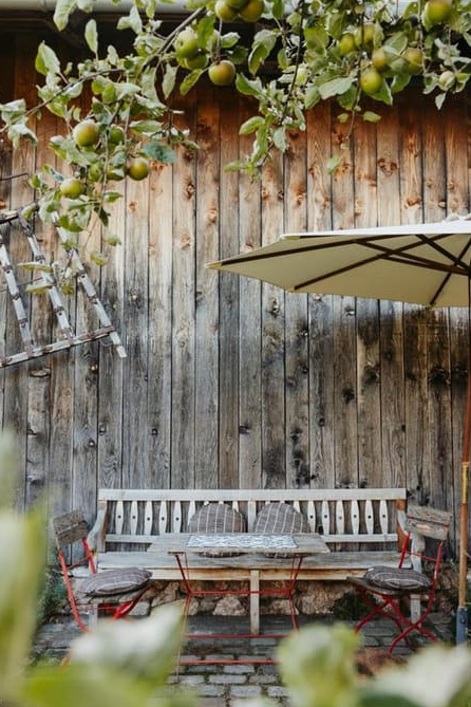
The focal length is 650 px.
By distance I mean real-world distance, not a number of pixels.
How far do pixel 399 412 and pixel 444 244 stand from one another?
1.39m

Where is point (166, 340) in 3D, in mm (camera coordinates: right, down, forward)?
(-470, -87, 4385)

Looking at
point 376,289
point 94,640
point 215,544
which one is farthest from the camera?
point 376,289

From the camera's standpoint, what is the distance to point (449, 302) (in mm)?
4139

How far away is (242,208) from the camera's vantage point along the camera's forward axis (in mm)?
4486

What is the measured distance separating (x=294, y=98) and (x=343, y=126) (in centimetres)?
310

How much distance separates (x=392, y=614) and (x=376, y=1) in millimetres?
3666

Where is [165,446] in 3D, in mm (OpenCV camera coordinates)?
(-469, 620, 4321)

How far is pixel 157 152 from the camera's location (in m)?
1.25

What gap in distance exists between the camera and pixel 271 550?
324 centimetres

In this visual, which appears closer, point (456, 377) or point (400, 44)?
point (400, 44)

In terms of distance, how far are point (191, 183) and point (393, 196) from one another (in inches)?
56.3

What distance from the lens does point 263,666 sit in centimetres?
338

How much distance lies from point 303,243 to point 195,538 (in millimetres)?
1697

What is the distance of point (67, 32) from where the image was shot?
4.15 m

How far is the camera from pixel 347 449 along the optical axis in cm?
436

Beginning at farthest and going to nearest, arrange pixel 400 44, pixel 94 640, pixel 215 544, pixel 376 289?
pixel 376 289 → pixel 215 544 → pixel 400 44 → pixel 94 640

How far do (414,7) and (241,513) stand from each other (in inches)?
135

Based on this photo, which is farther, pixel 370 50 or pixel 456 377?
pixel 456 377

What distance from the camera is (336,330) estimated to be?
444cm

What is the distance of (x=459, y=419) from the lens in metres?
4.43

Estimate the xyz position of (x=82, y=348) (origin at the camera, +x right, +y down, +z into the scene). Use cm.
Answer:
(-103, -4, 435)

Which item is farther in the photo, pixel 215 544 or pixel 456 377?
pixel 456 377
